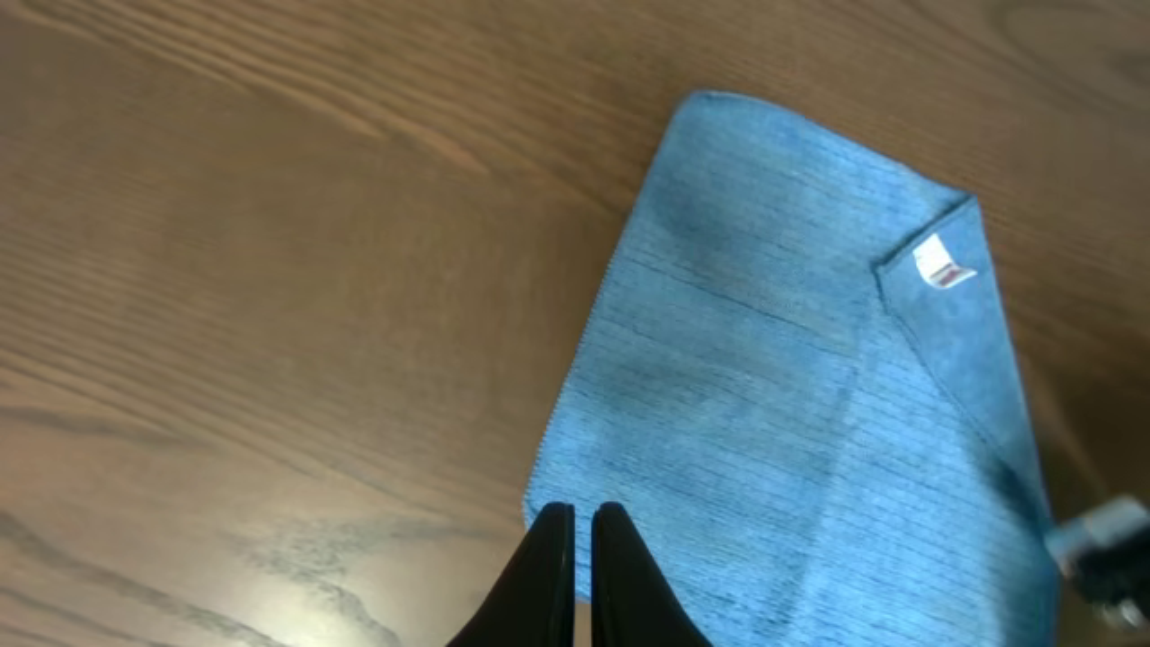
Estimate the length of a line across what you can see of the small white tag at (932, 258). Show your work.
Actual size ≈ 3.3 cm
Opposite edges: (919, 245), (957, 283)
Size in the image = √((957 − 919)² + (283 − 245)²) = 54 px
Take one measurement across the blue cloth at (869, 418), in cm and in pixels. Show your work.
Actual size ≈ 28.2 cm
Opposite edges: (590, 320), (1039, 478)
Size in the image = √((1039 − 590)² + (478 − 320)²) = 476 px
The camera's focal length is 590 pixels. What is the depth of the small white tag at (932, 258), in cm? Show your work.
Distance from the camera = focal length × actual size / size in the image = 590 × 3.3 / 54 = 36.1 cm
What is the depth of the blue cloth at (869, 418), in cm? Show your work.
Distance from the camera = focal length × actual size / size in the image = 590 × 28.2 / 476 = 35.0 cm
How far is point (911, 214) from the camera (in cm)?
36.4
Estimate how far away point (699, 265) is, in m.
0.338
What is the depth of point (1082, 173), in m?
0.394
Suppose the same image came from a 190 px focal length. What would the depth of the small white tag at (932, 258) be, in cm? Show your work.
Distance from the camera = focal length × actual size / size in the image = 190 × 3.3 / 54 = 11.6 cm
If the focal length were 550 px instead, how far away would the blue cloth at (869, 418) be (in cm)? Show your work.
Distance from the camera = focal length × actual size / size in the image = 550 × 28.2 / 476 = 32.6 cm
